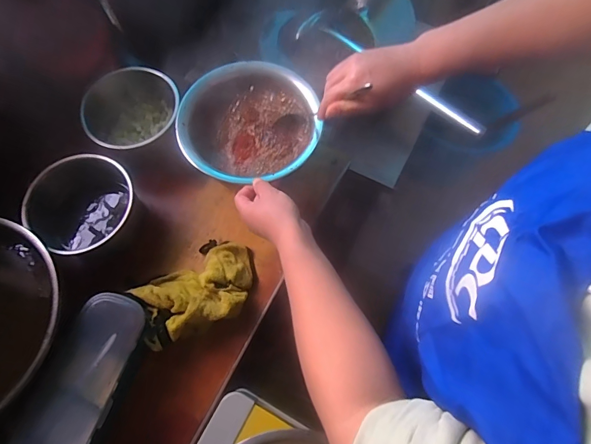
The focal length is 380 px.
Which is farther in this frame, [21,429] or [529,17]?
[21,429]

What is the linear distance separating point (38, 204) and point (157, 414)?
34.6 centimetres

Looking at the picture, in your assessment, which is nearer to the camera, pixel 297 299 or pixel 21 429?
pixel 297 299

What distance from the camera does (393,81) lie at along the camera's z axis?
0.42 meters

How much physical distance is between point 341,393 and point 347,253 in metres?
0.88

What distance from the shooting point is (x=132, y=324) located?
0.50 meters

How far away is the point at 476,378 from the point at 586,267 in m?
0.09

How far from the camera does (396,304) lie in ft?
3.73

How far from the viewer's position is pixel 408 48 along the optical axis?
41.5 centimetres

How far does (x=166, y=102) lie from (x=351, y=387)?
0.58m

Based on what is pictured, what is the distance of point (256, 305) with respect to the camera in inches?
22.61

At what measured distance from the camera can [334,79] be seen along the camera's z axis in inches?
17.83

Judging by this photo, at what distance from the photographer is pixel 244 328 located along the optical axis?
21.98 inches

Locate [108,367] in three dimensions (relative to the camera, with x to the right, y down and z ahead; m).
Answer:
(-0.238, 0.184, 0.481)

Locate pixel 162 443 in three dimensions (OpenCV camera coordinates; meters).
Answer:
(-0.180, 0.301, 0.513)

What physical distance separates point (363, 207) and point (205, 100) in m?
0.72

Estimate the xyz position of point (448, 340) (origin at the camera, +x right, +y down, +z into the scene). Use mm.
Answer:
(107, 82, 264)

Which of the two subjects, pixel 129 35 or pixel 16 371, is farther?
pixel 129 35

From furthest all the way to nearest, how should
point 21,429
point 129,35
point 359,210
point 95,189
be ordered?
point 359,210 > point 129,35 > point 95,189 > point 21,429

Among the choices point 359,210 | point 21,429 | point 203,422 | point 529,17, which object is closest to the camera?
point 529,17

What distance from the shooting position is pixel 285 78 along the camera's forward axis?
61.0cm

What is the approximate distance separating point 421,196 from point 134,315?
989mm

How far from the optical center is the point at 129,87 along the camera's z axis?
67.5cm
